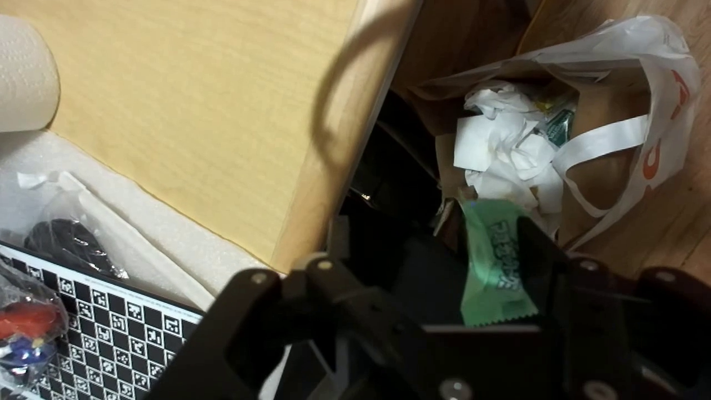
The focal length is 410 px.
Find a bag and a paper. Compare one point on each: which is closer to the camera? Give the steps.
Bag: pixel (628, 65), depth ≈ 53.0 cm
Paper: pixel (28, 68), depth ≈ 36.6 cm
Depths: 36.6 < 53.0
Closer: paper
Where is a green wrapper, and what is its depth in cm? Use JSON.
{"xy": [487, 290], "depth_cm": 14.7}
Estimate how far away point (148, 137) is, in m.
0.351
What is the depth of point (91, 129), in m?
0.382
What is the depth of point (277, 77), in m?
0.280
